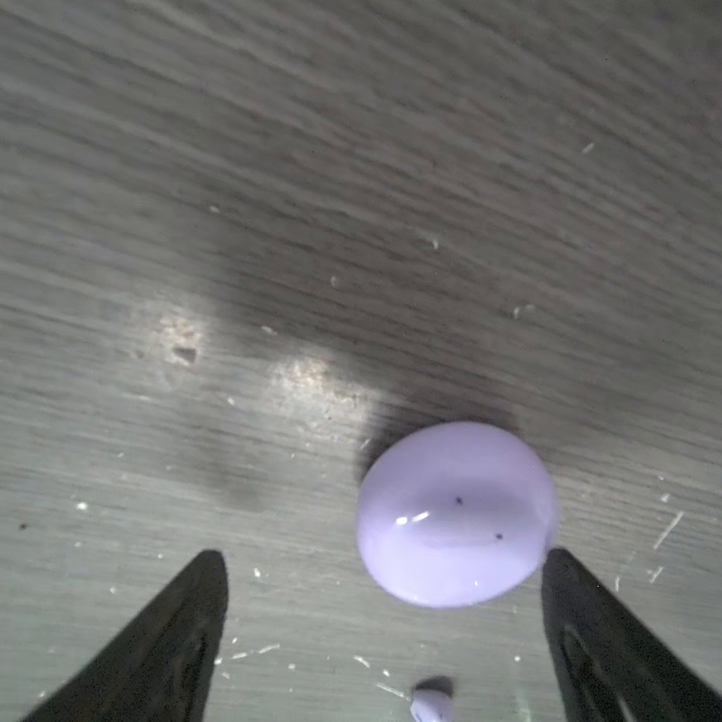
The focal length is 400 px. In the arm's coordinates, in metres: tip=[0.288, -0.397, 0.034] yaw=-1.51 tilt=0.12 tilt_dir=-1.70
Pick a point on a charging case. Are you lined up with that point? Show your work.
Charging case: at (455, 512)
Where the gripper would land: (374, 572)
Error right in the picture ≈ 0.017 m
Error up in the picture ≈ 0.020 m
Picture right, in the arm's axes = (cos(yaw), sin(yaw)) = (cos(-1.51), sin(-1.51)) = (0.061, -0.998)
Picture up, in the arm's axes = (-sin(yaw), cos(yaw)) = (0.998, 0.061)
Move = error right * picture right + error up * picture up = 0.017 * (0.061, -0.998) + 0.020 * (0.998, 0.061) = (0.021, -0.016) m
New position = tip + move = (0.288, -0.397) + (0.021, -0.016) = (0.309, -0.413) m
Length of the move = sqrt(0.021^2 + (-0.016)^2) = 0.026 m
Lined up (within 0.02 m)? 0.026 >= 0.02, so no
